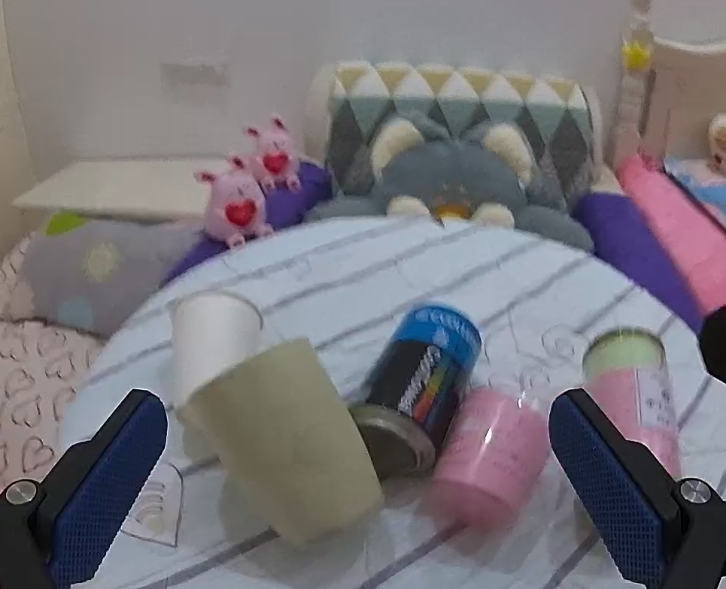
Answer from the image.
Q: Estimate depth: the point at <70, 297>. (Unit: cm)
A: 100.5
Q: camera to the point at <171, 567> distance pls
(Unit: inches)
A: 8.7
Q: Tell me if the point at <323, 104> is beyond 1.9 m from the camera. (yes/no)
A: No.
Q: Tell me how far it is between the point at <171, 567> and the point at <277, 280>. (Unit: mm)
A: 299
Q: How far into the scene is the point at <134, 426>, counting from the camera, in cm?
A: 9.3
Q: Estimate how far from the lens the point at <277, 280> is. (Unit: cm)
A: 46.2
